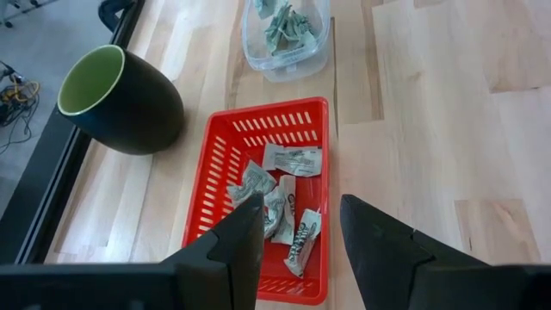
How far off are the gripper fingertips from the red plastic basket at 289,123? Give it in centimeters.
15.2 centimeters

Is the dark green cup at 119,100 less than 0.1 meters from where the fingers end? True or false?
False

